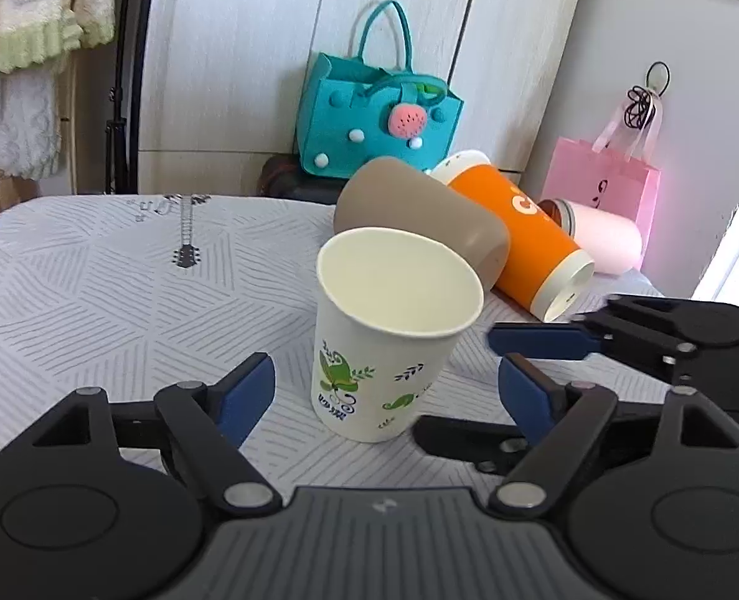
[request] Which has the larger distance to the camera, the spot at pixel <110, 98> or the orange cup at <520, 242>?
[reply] The spot at pixel <110, 98>.
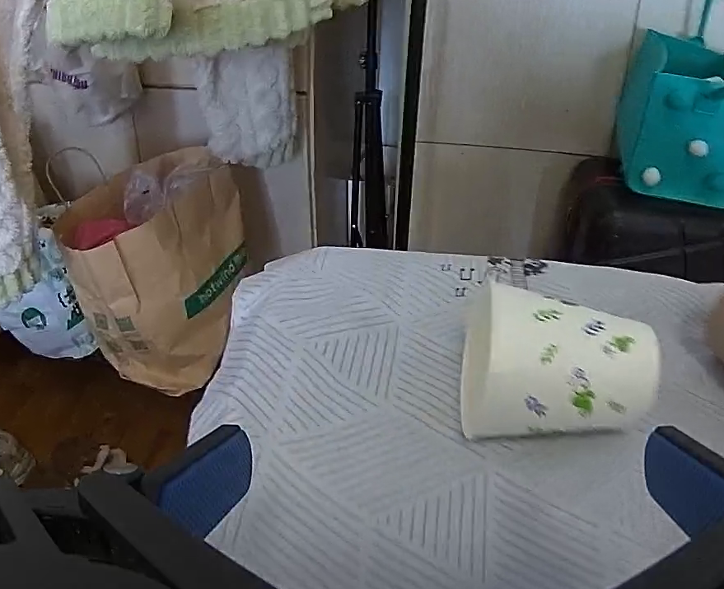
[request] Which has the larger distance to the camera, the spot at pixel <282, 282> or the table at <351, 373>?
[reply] The spot at pixel <282, 282>.
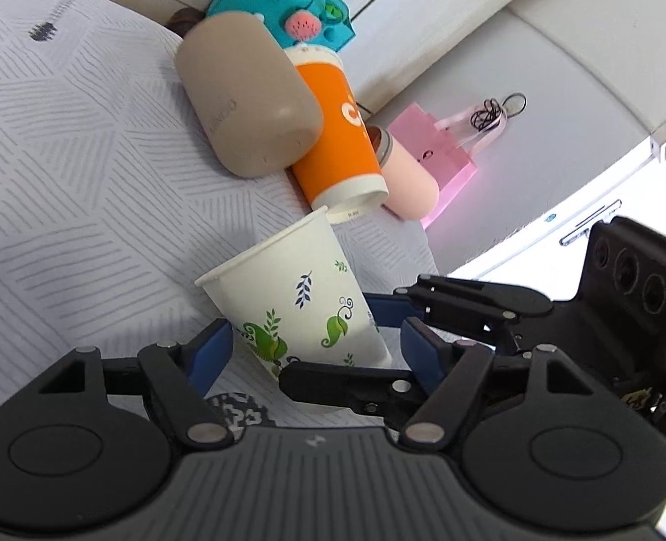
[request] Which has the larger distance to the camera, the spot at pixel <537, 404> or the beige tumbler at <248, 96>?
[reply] The beige tumbler at <248, 96>.
